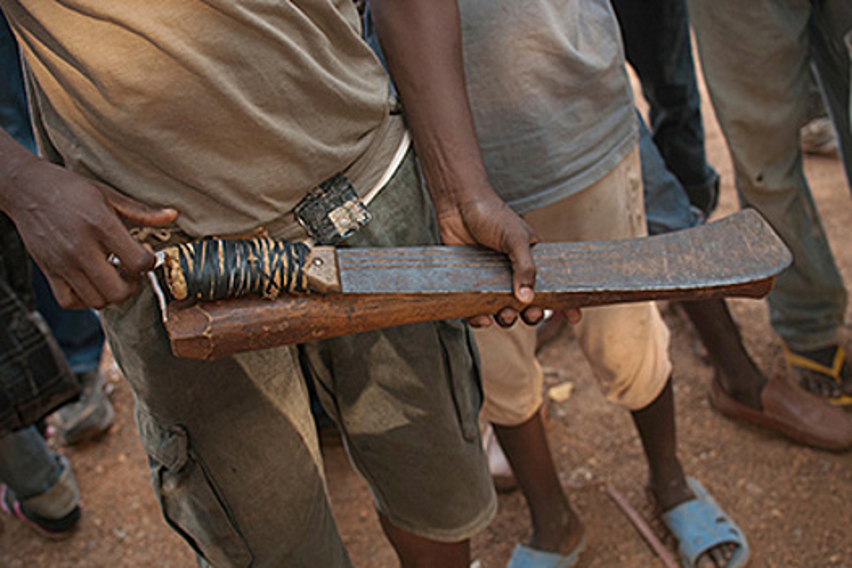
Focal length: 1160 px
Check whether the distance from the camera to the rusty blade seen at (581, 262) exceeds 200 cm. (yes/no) No
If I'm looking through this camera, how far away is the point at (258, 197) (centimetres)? 98.9 cm, roughly.
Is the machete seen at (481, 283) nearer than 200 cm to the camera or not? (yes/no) Yes
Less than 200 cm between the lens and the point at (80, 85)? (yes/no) Yes
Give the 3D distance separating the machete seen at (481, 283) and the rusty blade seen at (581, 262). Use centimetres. Looks like 10.2 cm.
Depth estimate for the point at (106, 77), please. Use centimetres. Roughly 92.7 cm from the viewpoint.
